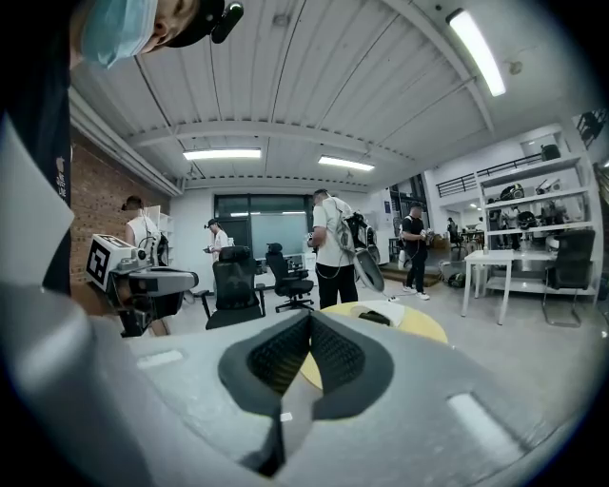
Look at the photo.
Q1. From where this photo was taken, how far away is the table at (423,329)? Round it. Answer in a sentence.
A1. The camera is 0.5 metres from the table at (423,329).

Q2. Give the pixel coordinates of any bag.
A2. (380,318)

